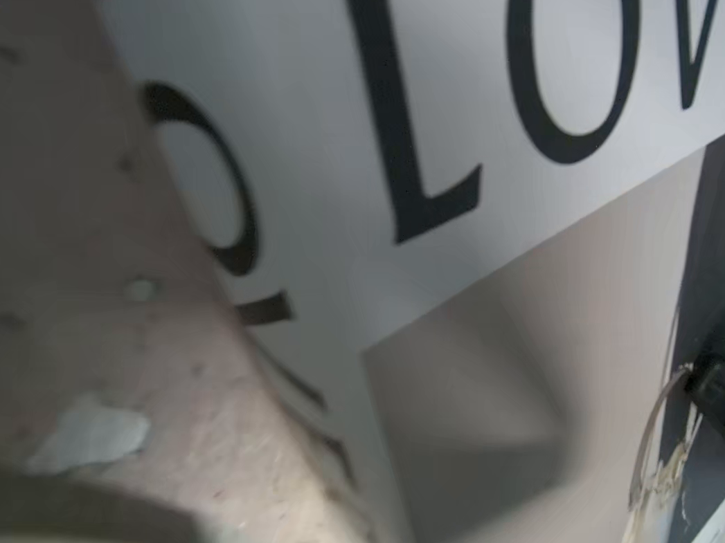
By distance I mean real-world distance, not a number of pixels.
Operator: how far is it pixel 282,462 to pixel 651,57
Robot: about 4.2 in
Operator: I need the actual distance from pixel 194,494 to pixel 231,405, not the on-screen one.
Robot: about 0.7 in
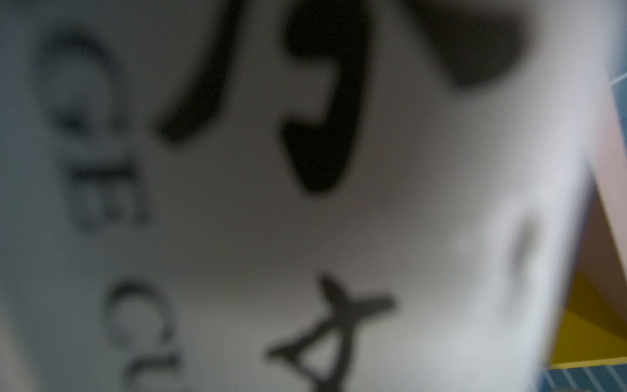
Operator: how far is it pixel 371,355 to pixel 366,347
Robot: about 0.1 in
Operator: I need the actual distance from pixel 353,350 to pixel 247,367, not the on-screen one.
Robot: about 1.2 in
